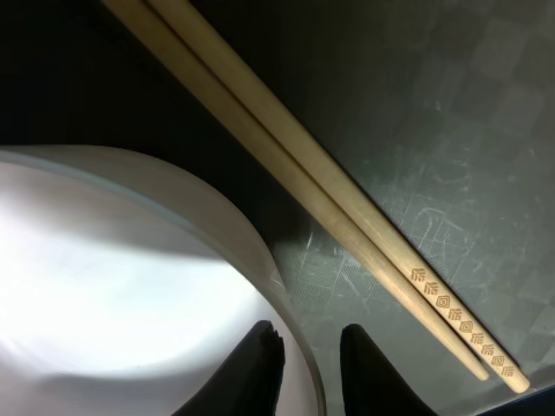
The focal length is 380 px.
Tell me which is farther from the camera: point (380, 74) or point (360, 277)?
point (360, 277)

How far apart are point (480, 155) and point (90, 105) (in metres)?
0.106

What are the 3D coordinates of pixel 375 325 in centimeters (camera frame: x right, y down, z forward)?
(3.4, 4.0, 12.6)

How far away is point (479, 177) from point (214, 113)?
77 millimetres

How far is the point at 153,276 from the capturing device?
12.1 centimetres

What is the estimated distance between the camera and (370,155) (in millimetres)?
103

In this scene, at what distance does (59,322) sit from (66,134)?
64 millimetres

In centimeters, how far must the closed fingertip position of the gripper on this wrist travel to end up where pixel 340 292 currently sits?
3.0

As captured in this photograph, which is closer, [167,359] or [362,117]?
[362,117]

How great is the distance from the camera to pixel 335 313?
0.124 meters

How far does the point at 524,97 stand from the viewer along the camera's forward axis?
3.77 inches

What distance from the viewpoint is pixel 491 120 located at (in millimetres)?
98

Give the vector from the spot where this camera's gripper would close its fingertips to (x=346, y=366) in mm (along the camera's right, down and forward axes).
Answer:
(9, 3, -9)

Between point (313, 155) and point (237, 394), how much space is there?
0.062 metres

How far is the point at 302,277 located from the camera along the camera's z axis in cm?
11.9

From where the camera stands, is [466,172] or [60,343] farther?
[60,343]

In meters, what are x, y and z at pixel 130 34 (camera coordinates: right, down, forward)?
(-0.035, -0.042, 0.093)

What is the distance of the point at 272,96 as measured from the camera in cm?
9.7

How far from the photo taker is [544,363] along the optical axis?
0.132m

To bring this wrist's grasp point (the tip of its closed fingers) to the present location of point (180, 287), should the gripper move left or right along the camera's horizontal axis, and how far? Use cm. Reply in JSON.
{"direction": "left", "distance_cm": 3.8}

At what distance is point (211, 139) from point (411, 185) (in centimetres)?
5.8

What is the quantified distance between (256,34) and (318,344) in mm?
100

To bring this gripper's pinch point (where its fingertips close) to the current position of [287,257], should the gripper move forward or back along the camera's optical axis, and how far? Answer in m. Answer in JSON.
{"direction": "forward", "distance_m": 0.022}

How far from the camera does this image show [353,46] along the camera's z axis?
0.304 feet

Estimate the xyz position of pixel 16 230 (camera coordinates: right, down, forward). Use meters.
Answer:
(-0.076, 0.007, 0.116)
